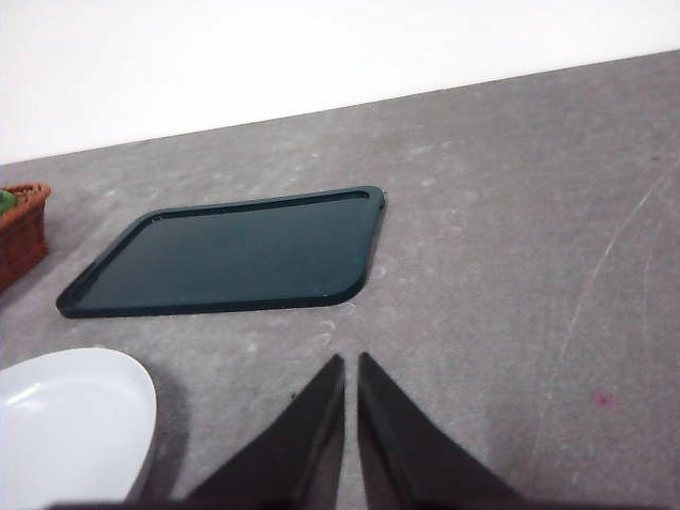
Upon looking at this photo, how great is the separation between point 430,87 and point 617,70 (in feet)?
0.746

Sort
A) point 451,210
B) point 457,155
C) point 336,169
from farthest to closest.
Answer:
point 336,169 → point 457,155 → point 451,210

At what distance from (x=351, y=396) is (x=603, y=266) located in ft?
0.582

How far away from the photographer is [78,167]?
75.5 centimetres

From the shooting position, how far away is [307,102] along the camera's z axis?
0.708m

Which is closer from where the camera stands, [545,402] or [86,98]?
[545,402]

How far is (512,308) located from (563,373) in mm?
55

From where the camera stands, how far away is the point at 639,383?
0.751ft

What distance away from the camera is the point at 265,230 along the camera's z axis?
1.446 ft

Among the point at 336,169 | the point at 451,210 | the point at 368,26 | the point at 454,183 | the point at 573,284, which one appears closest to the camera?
the point at 573,284

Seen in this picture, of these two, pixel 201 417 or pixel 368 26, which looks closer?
pixel 201 417

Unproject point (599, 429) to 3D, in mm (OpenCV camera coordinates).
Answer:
(116, 78, 216)

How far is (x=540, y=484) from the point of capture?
7.94 inches

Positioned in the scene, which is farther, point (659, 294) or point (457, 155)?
point (457, 155)

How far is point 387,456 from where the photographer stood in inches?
3.09

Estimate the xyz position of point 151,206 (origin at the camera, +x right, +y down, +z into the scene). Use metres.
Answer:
(-0.215, -0.055, 0.556)

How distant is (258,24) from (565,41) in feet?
1.315

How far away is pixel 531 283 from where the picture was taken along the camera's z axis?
11.97 inches

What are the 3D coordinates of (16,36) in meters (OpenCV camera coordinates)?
(-0.487, -0.329, 0.731)

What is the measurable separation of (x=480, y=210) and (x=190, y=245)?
26.1 cm

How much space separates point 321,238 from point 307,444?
327 mm

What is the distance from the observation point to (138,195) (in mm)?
599

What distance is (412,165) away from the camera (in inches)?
19.26
